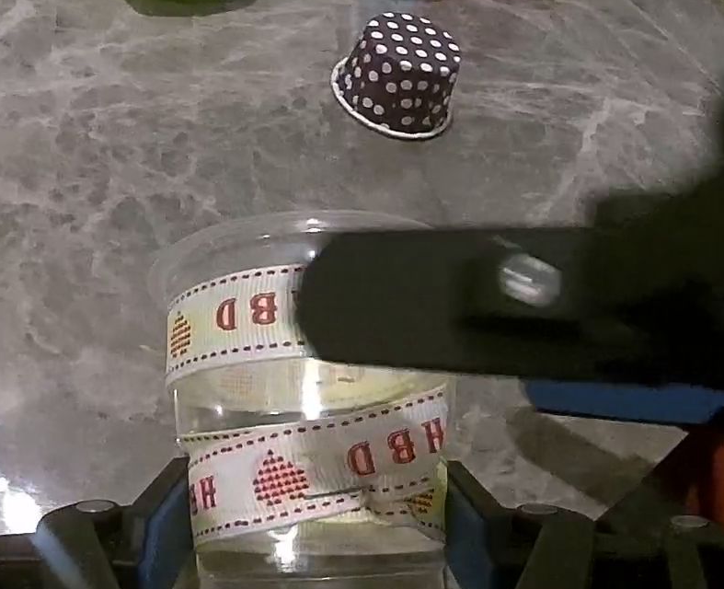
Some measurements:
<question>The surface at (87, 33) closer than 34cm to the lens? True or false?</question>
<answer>True.</answer>
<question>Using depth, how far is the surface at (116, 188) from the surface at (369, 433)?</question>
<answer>It's about 131mm.</answer>
